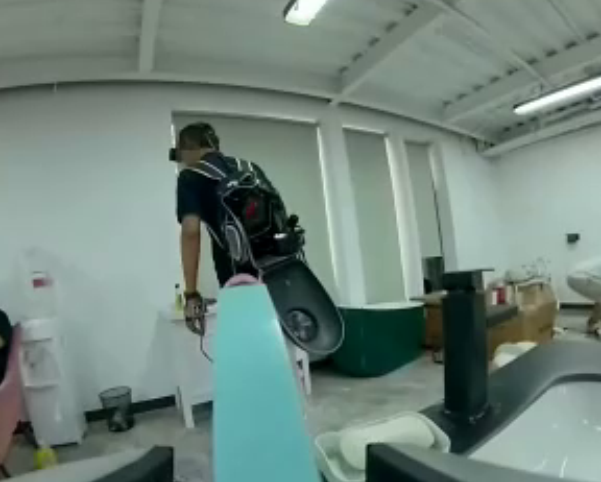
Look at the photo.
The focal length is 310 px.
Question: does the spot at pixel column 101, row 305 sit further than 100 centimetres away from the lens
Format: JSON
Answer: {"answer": true}

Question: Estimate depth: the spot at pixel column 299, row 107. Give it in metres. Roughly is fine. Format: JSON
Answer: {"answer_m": 3.34}

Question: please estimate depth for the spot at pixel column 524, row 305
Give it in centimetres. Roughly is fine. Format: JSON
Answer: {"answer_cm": 243}

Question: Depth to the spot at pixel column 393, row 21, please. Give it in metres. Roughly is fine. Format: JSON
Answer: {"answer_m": 2.48}

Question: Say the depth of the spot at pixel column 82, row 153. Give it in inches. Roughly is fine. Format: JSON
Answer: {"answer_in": 87}

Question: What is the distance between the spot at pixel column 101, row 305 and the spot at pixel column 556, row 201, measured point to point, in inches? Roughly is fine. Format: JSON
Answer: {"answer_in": 233}

